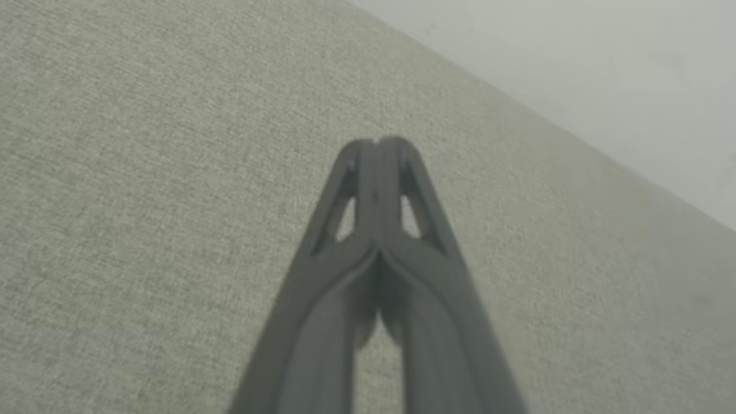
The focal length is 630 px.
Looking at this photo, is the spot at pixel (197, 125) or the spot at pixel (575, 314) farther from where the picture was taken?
the spot at pixel (575, 314)
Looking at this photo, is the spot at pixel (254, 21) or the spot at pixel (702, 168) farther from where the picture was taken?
the spot at pixel (702, 168)
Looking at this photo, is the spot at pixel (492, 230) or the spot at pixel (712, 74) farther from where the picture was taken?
the spot at pixel (712, 74)
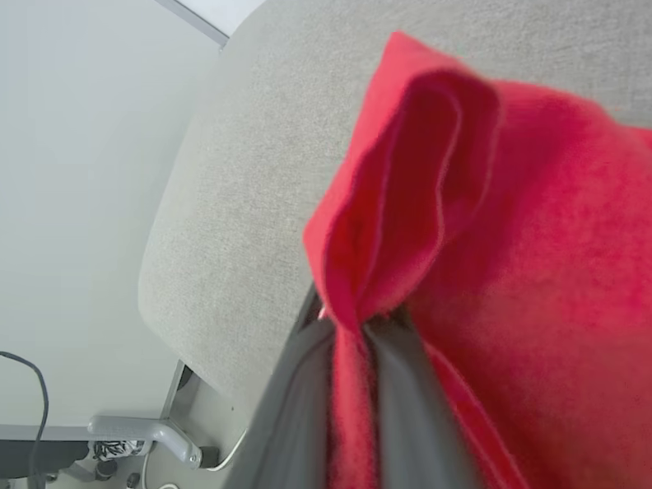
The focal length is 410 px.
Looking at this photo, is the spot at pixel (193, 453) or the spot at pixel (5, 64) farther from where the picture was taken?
the spot at pixel (193, 453)
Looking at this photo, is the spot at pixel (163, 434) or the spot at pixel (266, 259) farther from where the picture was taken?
the spot at pixel (163, 434)
